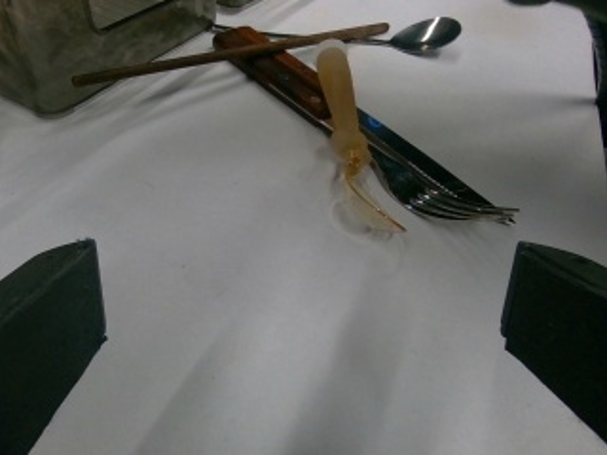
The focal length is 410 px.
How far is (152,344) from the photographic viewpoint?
0.129 metres

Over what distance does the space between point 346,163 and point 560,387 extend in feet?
0.435

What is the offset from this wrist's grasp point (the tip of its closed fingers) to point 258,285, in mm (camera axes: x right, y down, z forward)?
(-16, 15, 39)

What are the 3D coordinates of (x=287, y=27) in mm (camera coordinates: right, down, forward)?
(-13, -151, 308)

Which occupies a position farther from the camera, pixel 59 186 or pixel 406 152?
pixel 406 152

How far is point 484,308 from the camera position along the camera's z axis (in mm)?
166

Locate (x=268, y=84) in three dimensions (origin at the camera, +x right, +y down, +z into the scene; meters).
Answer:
(-0.021, -0.083, 0.236)

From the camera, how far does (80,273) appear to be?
2.77 inches

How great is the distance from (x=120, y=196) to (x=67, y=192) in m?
0.022

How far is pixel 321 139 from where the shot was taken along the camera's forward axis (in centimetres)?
21.9

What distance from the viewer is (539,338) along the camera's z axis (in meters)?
0.084

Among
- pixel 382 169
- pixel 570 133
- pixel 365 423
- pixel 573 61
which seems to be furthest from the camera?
pixel 573 61

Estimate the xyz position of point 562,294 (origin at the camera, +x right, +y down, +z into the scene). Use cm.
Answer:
(4.7, 1.2, 7.9)

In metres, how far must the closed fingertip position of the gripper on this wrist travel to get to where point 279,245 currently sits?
0.054

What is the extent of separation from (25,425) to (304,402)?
83mm

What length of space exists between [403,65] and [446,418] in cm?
23.9

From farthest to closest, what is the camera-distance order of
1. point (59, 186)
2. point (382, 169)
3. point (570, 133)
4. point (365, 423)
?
point (570, 133) → point (382, 169) → point (59, 186) → point (365, 423)

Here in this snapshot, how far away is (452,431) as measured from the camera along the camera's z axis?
0.131 metres

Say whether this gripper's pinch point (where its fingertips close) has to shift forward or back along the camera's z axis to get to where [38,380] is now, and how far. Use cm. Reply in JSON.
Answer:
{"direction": "back", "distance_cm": 5.0}

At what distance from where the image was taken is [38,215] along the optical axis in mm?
152

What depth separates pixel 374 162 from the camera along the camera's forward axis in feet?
0.683

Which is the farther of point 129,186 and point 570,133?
point 570,133

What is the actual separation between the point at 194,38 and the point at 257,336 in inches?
8.38

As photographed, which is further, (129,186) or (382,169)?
(382,169)

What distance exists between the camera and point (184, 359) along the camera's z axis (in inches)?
5.04

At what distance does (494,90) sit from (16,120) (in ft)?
0.966

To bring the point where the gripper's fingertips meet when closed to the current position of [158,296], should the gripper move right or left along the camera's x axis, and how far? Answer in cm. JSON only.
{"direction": "left", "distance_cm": 5.1}
